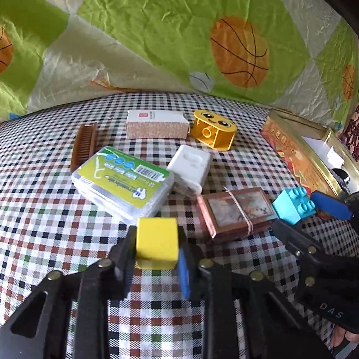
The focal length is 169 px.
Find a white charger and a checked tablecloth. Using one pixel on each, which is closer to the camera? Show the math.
White charger: pixel (191, 171), depth: about 14.8 cm
Checked tablecloth: pixel (22, 221), depth: about 12.7 cm
Comparison: 12.7 < 14.8
Answer: checked tablecloth
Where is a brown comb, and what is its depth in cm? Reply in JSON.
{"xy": [84, 145], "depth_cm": 18.1}
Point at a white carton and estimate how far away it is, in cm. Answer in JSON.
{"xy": [156, 127], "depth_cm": 19.8}
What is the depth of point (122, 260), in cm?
8.0
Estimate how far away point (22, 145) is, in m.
0.205
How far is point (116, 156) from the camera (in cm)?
15.1
